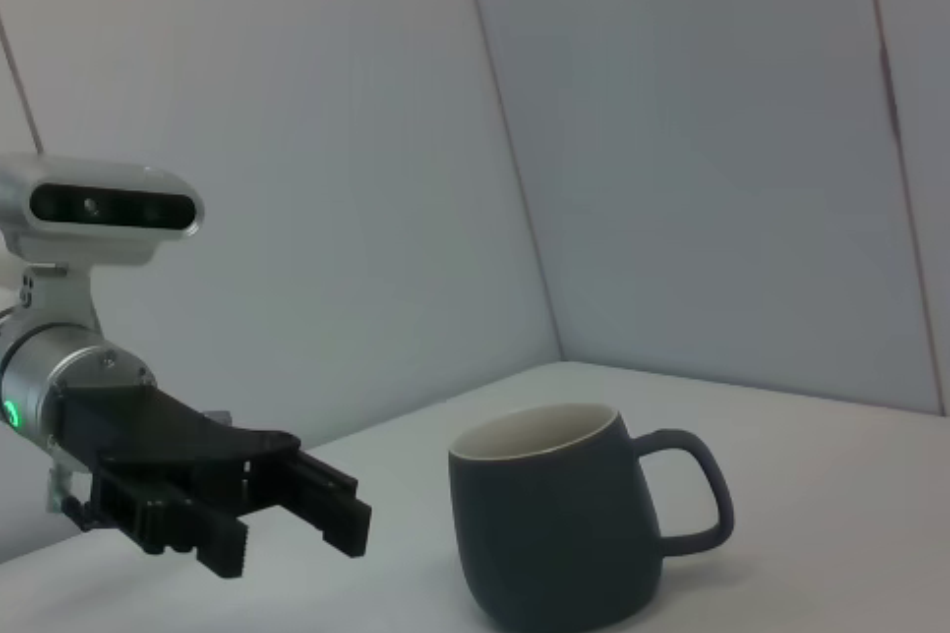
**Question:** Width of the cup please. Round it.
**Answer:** Roughly 13 cm.

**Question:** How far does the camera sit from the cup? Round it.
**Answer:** Roughly 52 cm.

